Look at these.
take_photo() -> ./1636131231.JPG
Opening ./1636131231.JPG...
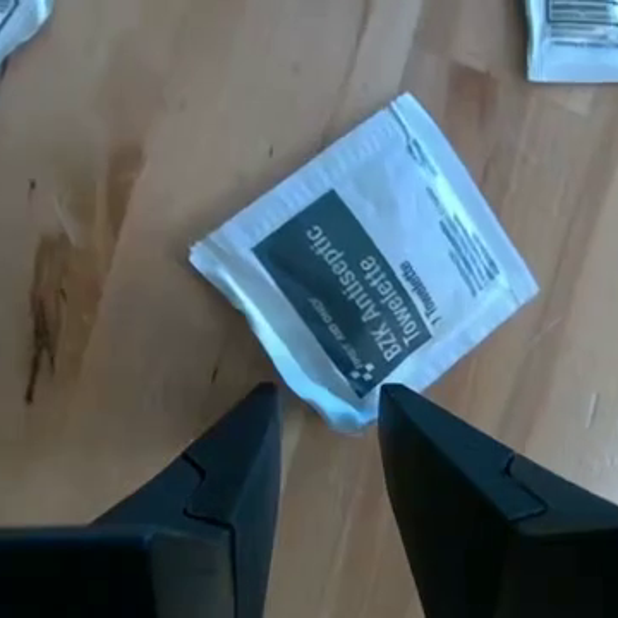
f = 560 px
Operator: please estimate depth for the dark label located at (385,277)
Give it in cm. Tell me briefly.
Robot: The depth is 10 cm.
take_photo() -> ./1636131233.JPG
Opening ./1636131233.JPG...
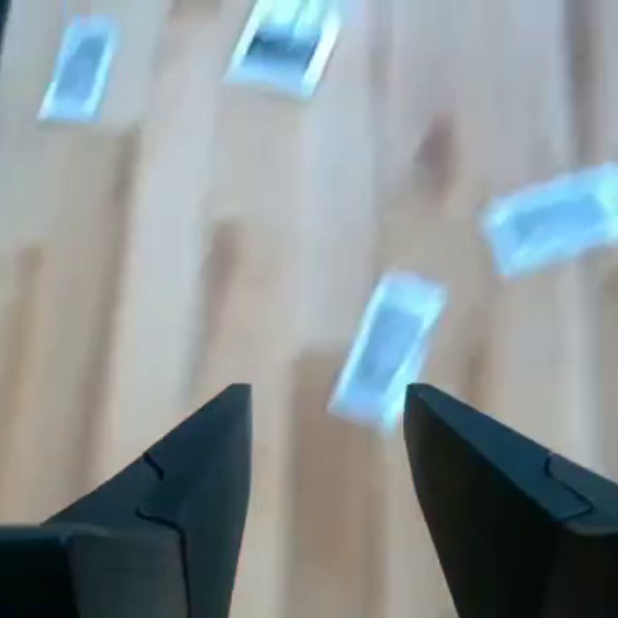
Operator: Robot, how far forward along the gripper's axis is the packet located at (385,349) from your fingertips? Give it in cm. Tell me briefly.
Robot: The packet located at (385,349) is 13 cm ahead.
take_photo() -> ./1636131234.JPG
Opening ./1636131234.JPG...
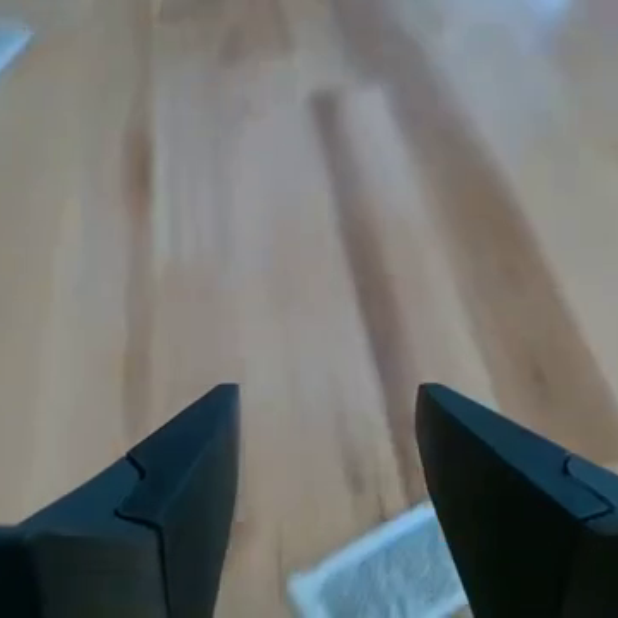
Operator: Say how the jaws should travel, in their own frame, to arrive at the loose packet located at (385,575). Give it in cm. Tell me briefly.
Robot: About 2 cm right, 9 cm down and 4 cm forward.
